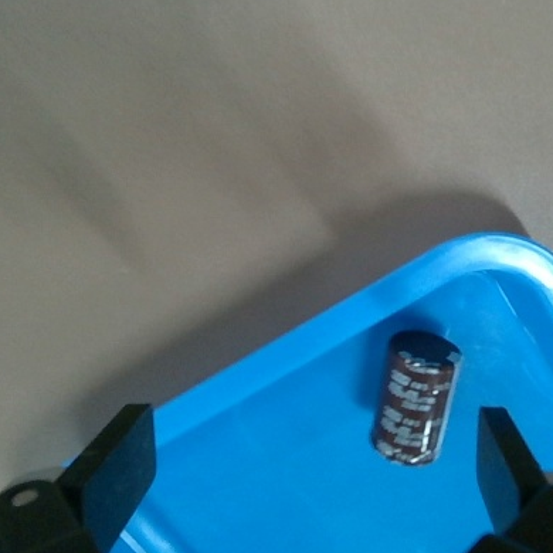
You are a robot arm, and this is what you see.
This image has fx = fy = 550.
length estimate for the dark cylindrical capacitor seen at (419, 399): 5cm
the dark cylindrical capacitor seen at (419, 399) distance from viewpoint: 21cm
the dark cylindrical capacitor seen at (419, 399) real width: 3cm
